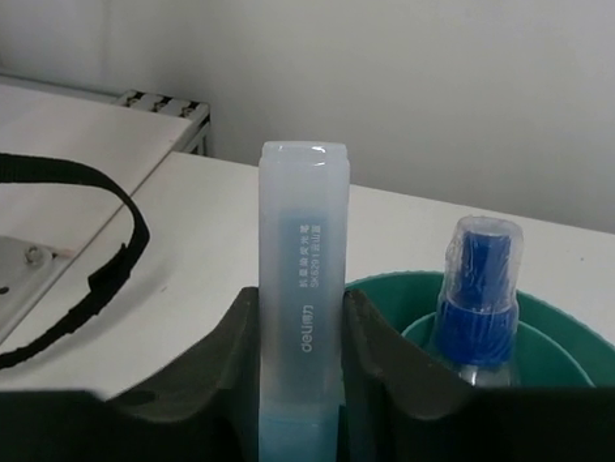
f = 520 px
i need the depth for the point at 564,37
About 0.423 m.
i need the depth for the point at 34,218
About 0.366 m.
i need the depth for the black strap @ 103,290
About 0.274 m.
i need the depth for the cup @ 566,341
About 0.209 m.
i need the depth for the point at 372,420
About 0.080 m.
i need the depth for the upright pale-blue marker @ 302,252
About 0.132 m.
